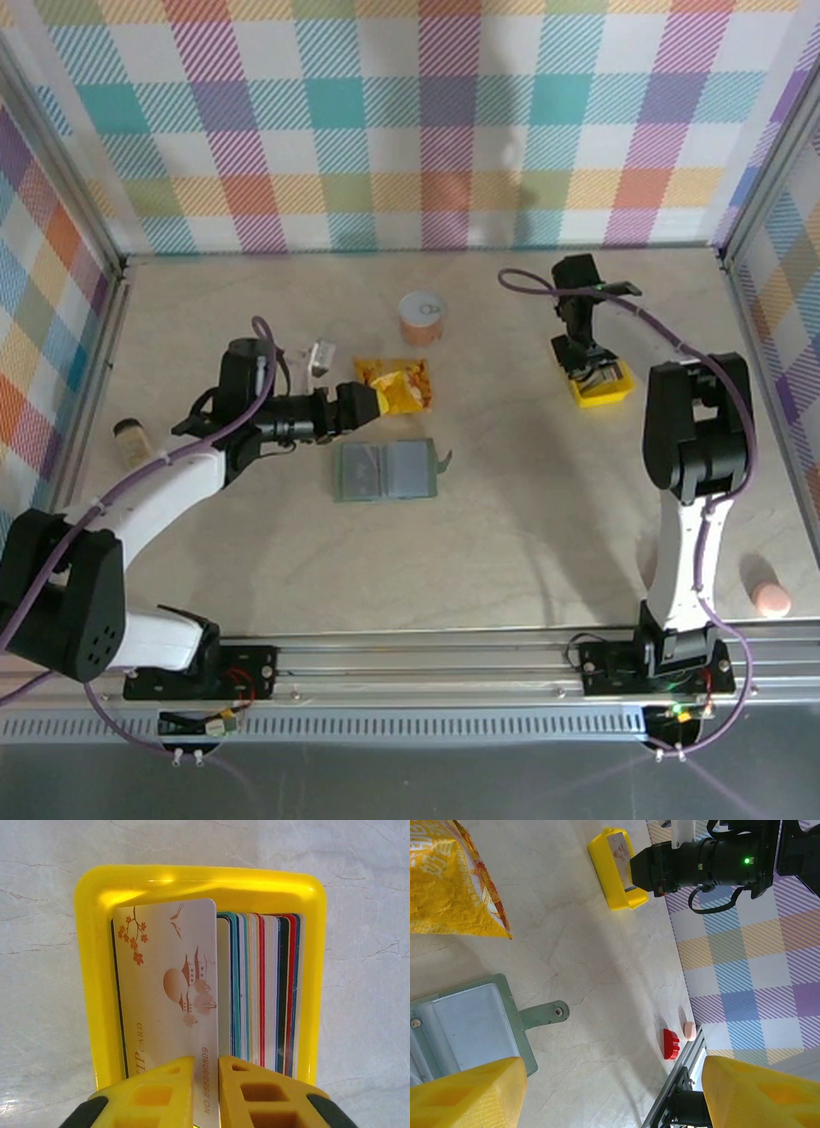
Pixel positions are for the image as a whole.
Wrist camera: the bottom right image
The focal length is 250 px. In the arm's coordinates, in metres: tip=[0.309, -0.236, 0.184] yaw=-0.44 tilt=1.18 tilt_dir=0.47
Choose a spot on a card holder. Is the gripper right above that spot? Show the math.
Card holder: pixel (466, 1024)
Spot straight below the gripper: (426, 1071)
Offset right in the image: about 0.020 m
Offset up in the image: about 0.036 m
Image right, in the arm's axes = (cos(yaw), sin(yaw)) = (cos(-0.44), sin(-0.44)) = (0.905, -0.426)
Image up, in the arm's axes = (-sin(yaw), cos(yaw)) = (0.426, 0.905)
Move = offset right * image right + offset up * image up = 0.020 * (0.905, -0.426) + 0.036 * (0.426, 0.905) = (0.033, 0.024) m
Target = tip + move = (0.309, -0.236) + (0.033, 0.024) = (0.342, -0.212) m
Length of the move = sqrt(0.033^2 + 0.024^2) = 0.041 m
Lined up (within 0.02 m)? 0.041 >= 0.02, so no
